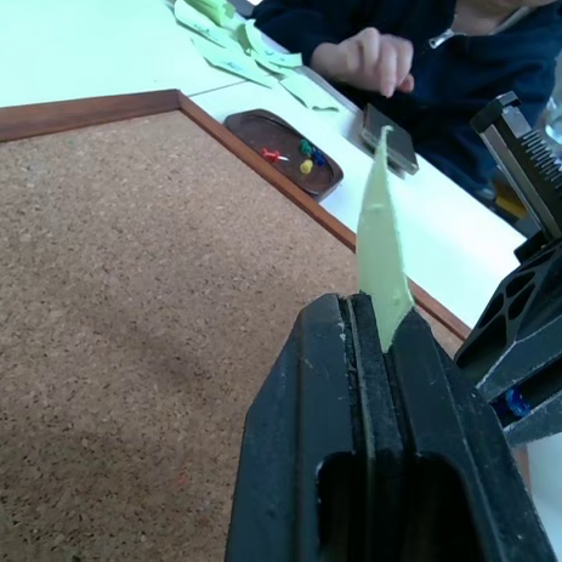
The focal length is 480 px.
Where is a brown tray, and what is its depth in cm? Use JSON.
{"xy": [254, 130], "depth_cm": 37.2}
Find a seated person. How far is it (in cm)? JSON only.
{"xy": [454, 41], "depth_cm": 68.3}
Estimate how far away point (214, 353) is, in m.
0.18
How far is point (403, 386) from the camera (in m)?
0.06
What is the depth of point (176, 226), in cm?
22.6
